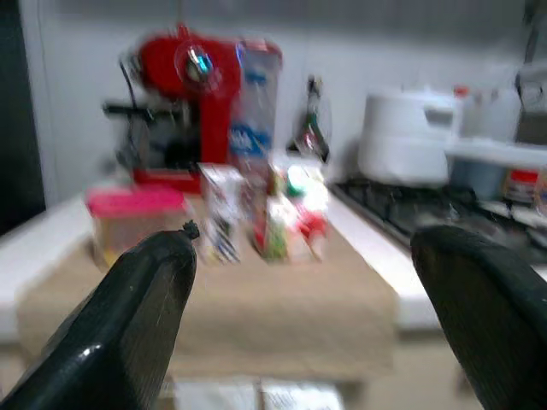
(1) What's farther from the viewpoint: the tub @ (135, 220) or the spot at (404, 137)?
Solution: The spot at (404, 137)
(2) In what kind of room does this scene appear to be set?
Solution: A kitchen
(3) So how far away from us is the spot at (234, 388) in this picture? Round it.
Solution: About 32 centimetres
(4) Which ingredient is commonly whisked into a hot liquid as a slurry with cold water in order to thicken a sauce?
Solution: Cornstarch
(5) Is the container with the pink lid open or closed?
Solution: Closed
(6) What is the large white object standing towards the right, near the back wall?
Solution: It appears to be a white pot or kitchen appliance with a rounded body.
